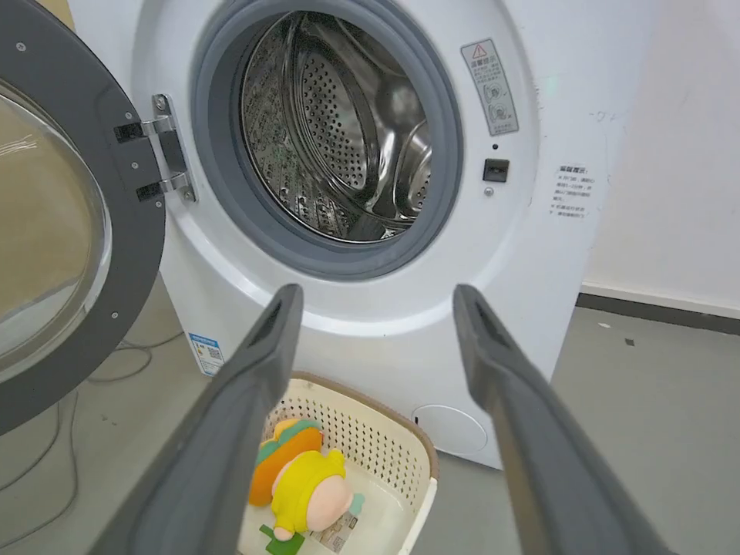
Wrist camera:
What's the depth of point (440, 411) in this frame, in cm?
roughly 54.9 centimetres
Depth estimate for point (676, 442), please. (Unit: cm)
roughly 62.8 centimetres
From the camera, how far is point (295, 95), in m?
roughly 0.754 metres
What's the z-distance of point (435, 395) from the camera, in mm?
roughly 535 millimetres
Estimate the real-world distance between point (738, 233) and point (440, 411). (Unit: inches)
roughly 28.2 inches
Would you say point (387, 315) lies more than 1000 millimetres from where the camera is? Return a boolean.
false
